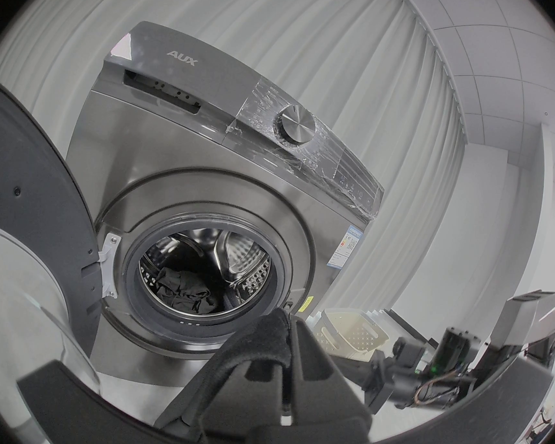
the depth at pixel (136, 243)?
I'd estimate 21.2 centimetres.

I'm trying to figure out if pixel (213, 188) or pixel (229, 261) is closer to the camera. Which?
That would be pixel (213, 188).

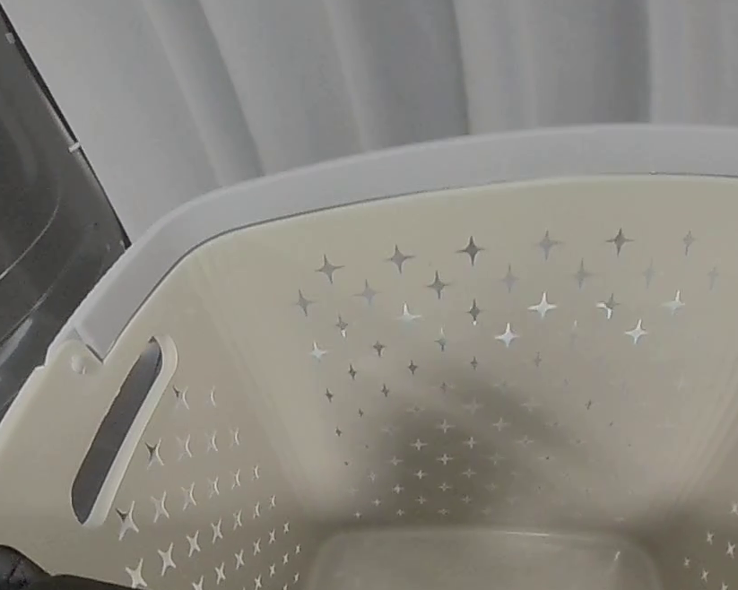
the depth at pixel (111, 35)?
I'd estimate 47.7 centimetres.

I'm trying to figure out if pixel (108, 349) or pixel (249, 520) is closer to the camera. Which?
That would be pixel (108, 349).

